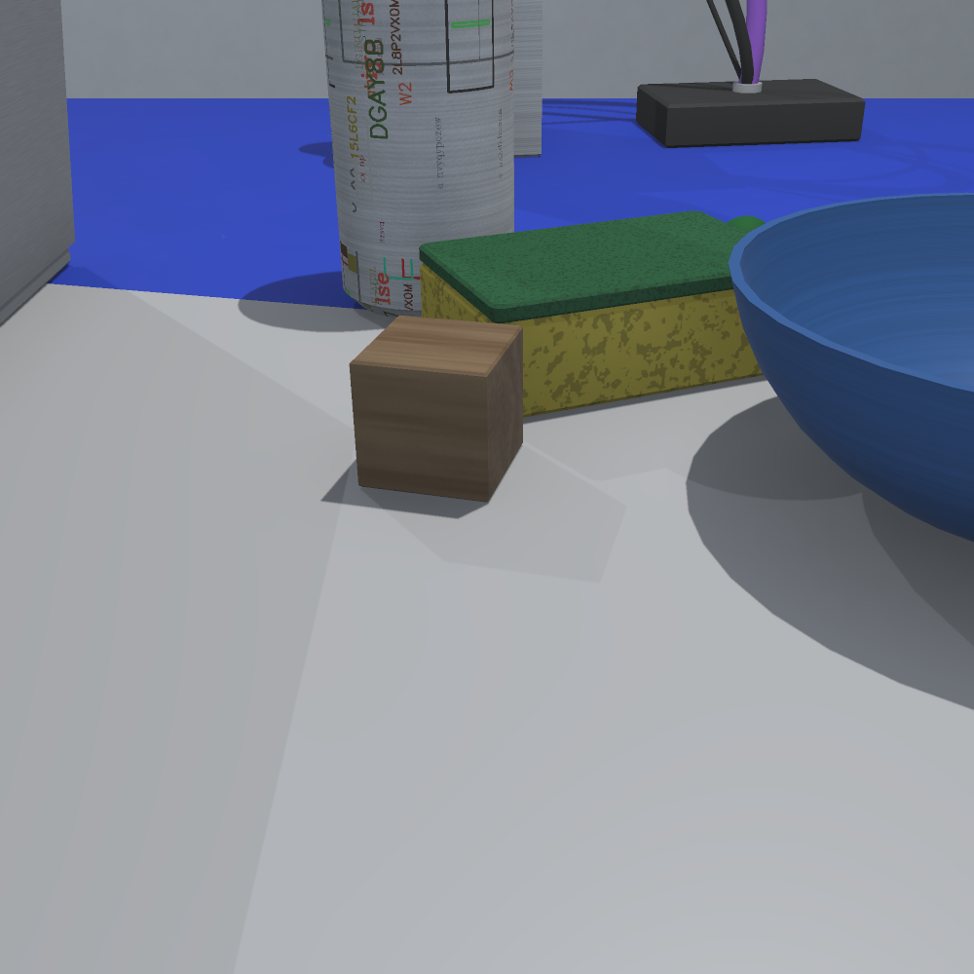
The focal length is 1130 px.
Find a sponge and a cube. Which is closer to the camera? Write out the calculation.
Sponge: at (601, 305), depth ≈ 35.2 cm
Cube: at (438, 406), depth ≈ 30.2 cm
Comparison: 30.2 < 35.2
Closer: cube
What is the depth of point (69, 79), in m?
2.625
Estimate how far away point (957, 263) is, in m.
0.367
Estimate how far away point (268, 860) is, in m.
0.199
